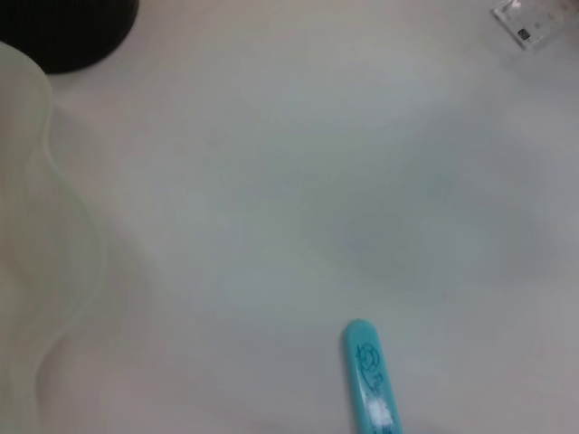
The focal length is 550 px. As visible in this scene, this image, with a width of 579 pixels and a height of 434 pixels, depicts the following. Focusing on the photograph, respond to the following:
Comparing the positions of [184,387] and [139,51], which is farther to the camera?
[139,51]

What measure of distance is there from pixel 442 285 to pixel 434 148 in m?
0.06

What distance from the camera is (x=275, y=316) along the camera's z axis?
0.24 meters

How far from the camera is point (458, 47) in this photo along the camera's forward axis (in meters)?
0.27

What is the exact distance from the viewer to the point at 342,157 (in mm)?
256

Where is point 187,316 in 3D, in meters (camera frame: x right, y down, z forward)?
(-0.041, 0.042, 0.237)

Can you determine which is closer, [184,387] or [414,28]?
[184,387]

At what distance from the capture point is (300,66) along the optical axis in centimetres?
26.4

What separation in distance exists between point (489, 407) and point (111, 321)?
0.539 ft

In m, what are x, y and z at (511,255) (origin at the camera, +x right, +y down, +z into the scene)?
(0.103, 0.016, 0.251)

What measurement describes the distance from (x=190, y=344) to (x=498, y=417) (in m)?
0.13

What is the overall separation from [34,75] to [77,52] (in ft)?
0.17

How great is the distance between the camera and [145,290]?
0.783ft

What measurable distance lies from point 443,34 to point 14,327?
0.773 ft

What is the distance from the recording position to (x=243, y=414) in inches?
9.06

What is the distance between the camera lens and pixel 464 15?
27.4 cm

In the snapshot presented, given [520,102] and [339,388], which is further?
[520,102]

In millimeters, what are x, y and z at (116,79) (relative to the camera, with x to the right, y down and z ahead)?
(-77, -65, 257)

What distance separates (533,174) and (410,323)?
0.302ft

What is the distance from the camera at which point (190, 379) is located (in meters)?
0.23

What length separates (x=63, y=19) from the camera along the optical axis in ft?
0.74
